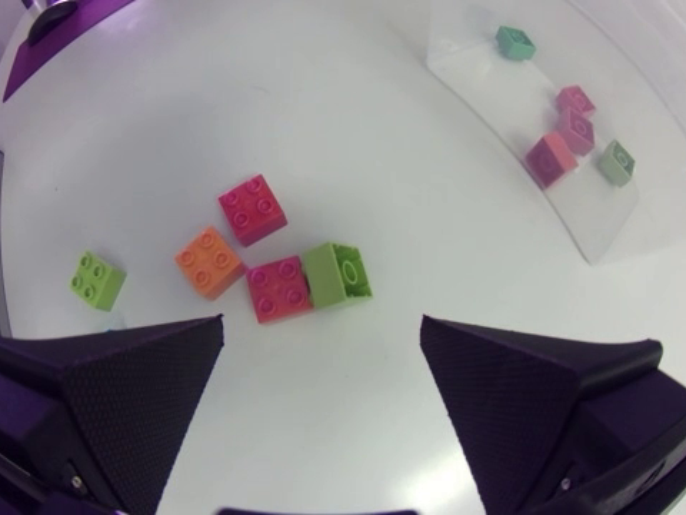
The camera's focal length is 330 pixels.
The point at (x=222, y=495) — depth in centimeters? Roughly 16 centimetres.
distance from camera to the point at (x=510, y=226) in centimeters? It's 21 centimetres away.
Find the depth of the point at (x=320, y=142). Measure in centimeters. 22 centimetres, roughly.
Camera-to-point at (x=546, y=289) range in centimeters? Looks like 20 centimetres.
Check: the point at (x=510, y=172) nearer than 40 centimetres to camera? yep
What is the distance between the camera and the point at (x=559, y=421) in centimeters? 4 centimetres from the camera.
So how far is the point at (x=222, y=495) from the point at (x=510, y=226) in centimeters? Around 27 centimetres, point to point.
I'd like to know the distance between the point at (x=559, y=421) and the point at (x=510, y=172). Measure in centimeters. roughly 22 centimetres
